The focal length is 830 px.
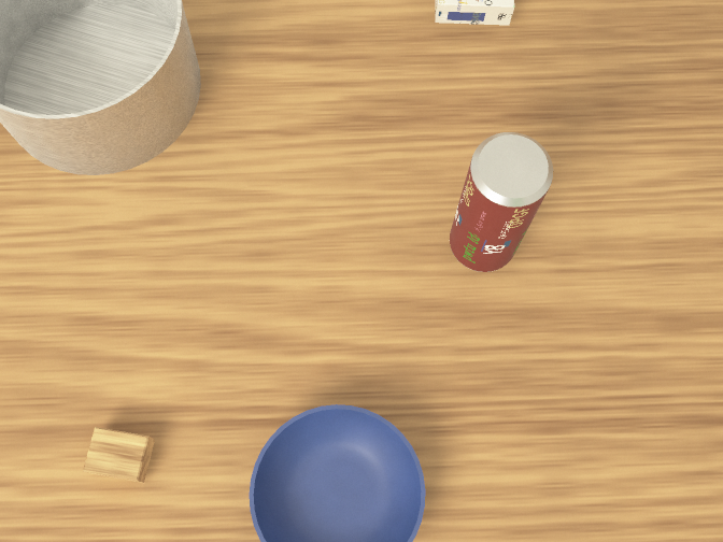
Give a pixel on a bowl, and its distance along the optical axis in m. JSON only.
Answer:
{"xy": [337, 480], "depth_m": 0.588}

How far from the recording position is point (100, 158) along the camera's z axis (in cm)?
64.3

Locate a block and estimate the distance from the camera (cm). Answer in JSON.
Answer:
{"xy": [118, 455], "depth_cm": 57.7}

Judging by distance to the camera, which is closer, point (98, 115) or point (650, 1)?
point (98, 115)

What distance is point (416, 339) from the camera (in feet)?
2.057

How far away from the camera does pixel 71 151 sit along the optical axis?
2.059ft

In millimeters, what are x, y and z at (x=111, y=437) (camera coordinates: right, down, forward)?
(-175, 116, 581)

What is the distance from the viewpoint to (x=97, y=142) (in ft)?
2.031

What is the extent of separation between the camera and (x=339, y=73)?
0.703m

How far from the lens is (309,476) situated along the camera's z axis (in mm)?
589

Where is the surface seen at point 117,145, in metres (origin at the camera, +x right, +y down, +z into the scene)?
(-0.186, -0.095, 0.632)

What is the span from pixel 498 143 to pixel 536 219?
0.144 metres

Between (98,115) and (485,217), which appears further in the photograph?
(98,115)

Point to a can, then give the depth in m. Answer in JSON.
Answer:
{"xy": [499, 200], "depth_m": 0.521}

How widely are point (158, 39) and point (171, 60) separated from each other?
117 mm

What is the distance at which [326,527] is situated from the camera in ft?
1.895

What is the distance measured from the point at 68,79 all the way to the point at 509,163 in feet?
1.277

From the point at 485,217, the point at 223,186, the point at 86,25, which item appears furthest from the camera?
the point at 86,25

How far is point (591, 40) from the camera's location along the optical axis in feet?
2.349

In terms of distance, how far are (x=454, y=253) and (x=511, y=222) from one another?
10.1 centimetres
